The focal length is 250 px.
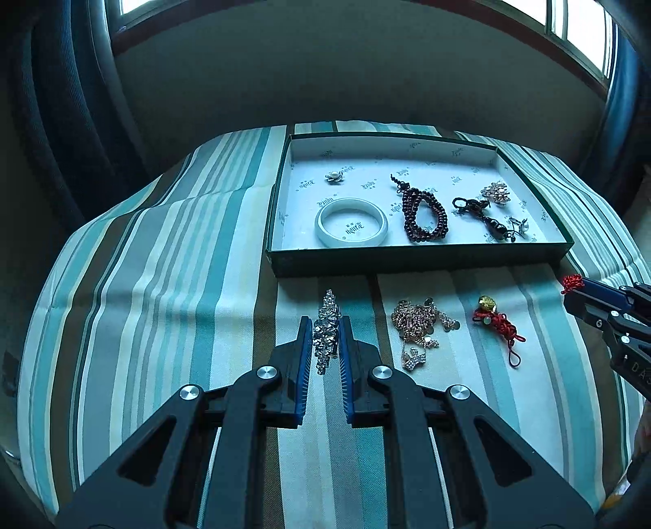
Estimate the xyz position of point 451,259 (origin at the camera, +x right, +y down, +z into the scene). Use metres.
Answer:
(0.106, -0.004, 0.192)

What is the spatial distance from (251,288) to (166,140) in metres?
0.753

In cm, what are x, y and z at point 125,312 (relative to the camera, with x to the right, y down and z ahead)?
(-19.8, 4.8, 18.5)

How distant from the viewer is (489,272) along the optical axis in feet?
0.665

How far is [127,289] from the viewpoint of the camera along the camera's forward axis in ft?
0.649

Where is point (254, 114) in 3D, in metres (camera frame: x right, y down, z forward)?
(-0.209, -0.436, 0.616)

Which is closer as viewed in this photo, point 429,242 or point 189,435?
point 189,435

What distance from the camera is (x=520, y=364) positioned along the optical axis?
0.146 m

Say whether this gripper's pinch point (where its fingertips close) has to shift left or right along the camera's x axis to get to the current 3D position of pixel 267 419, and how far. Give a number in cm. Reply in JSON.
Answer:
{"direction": "left", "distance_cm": 1.7}

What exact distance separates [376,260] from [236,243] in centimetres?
13.6

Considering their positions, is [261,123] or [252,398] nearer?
[252,398]

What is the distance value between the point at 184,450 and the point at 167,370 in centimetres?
15.2

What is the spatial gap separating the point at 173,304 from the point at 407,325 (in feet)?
0.626

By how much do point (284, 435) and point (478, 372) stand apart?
14.5 centimetres

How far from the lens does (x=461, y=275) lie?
0.202 meters

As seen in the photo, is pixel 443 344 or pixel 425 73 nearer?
pixel 443 344

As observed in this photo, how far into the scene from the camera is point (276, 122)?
0.648 meters

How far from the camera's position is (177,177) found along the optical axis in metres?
0.382

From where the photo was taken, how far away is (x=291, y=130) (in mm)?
439

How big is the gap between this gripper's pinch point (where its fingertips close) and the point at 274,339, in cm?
6.1

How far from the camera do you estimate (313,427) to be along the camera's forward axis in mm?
136

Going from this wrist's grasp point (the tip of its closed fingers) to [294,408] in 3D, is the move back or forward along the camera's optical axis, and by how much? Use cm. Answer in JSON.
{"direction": "back", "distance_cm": 6.8}

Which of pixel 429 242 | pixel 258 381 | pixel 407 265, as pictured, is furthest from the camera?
pixel 429 242

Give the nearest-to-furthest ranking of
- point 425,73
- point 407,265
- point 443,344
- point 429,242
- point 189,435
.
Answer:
point 189,435 < point 443,344 < point 407,265 < point 429,242 < point 425,73

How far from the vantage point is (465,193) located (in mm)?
275

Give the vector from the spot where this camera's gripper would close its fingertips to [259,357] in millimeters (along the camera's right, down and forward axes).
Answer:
(-47, 32, 36)

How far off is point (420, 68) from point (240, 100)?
526 millimetres
